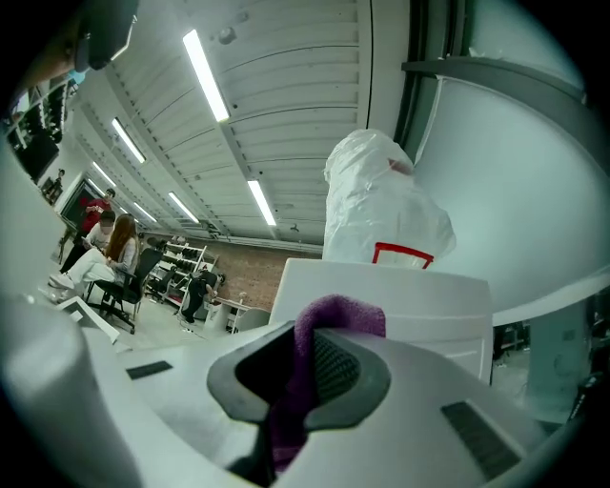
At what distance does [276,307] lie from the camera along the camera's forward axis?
0.132 meters

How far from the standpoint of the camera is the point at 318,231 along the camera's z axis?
348.8 cm

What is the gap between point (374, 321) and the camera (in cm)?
9.4

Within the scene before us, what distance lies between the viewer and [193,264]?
3.417 meters

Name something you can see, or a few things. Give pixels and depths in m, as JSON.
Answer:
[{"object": "cloth", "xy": [335, 315], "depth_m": 0.095}, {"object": "wrapped jug", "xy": [381, 211], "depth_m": 0.217}]

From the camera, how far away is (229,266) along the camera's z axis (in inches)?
150.38

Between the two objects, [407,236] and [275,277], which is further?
[275,277]

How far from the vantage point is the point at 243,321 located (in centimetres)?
120.7

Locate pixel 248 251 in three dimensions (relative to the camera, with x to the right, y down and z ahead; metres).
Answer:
(-1.658, 0.039, 3.991)

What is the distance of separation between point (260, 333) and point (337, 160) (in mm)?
426

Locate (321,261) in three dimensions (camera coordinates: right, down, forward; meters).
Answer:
(0.017, 0.012, 0.150)

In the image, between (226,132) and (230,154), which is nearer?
(226,132)

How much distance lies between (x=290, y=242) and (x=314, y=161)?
2.158 meters

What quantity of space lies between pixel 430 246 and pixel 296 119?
2049 millimetres

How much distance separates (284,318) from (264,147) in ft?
7.881

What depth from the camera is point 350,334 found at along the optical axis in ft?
0.266

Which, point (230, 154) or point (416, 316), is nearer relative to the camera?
point (416, 316)

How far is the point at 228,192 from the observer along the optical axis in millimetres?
2782
